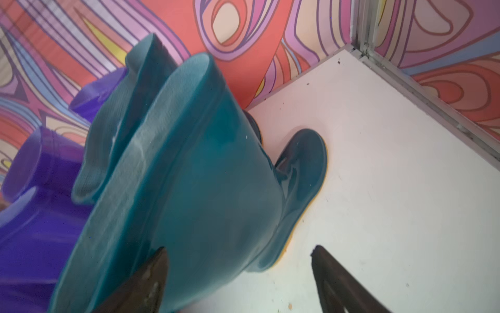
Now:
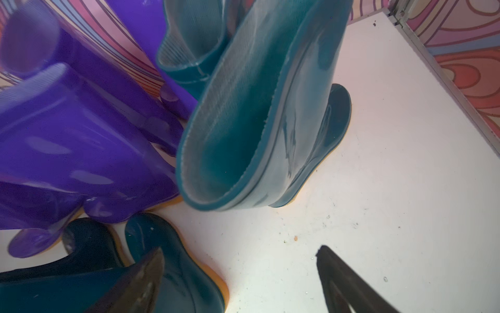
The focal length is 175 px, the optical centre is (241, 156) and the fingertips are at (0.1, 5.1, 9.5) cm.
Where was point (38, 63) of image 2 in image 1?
[20, 189]
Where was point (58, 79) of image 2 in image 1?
[30, 200]
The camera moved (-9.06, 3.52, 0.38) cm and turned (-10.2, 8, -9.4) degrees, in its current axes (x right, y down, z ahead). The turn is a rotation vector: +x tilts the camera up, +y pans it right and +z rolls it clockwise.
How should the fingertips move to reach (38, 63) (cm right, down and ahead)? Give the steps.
Same point in image 1: (20, 189)
Lens distortion: small
With the camera's turn undone = (20, 189) rotated by (10.2, -8, 9.4) degrees = (-58, 114)
Parallax in x = -58 − 38 = -96 px
Pixels from centre = -58 − 241 = -299 px
Depth = (focal length × move right − pixels from centre × move ahead) ÷ parallax = (175 × (-9.06) − (-299) × 0.38) ÷ (-96) = (-1585.5 − (-113.62)) ÷ (-96) = -1471.88 ÷ (-96) = 15.3 cm
Right of the camera ≈ -17.8 cm
Down from the camera ≈ -7.7 cm
Offset = (right, down, depth) − fingertips = (-17.8, -7.7, 15.3) − (0.1, 5.1, 9.5) = (-17.9, -12.8, 5.8) cm
Between the fingers? no
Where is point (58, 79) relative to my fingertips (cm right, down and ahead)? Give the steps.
Same point in image 1: (30, 200)
Lens distortion: small
With the camera's turn undone = (30, 200) rotated by (10.2, -8, 9.4) degrees = (-42, 130)
Parallax in x = -42 − 58 = -100 px
Pixels from centre = -42 − 241 = -283 px
Depth = (focal length × move right − pixels from centre × move ahead) ÷ parallax = (175 × (-9.06) − (-283) × 0.38) ÷ (-100) = (-1585.5 − (-107.54)) ÷ (-100) = -1477.96 ÷ (-100) = 14.8 cm
Right of the camera ≈ -15.5 cm
Down from the camera ≈ -6.1 cm
Offset = (right, down, depth) − fingertips = (-15.5, -6.1, 14.8) − (0.1, 5.1, 9.5) = (-15.6, -11.2, 5.3) cm
Between the fingers? no
